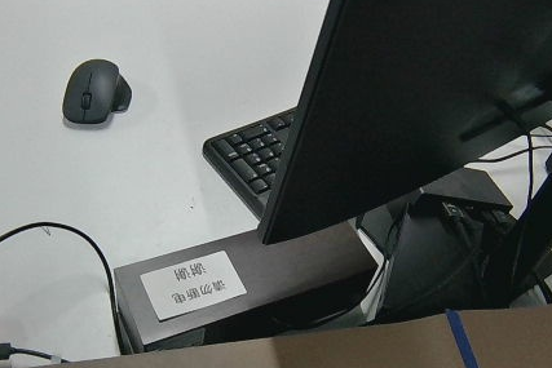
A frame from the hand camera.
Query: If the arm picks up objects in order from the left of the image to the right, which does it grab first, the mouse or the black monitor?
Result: The mouse.
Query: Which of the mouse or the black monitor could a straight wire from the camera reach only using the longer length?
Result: The mouse.
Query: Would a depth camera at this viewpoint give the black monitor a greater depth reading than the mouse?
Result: No.
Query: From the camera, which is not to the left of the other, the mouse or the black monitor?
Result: The black monitor.
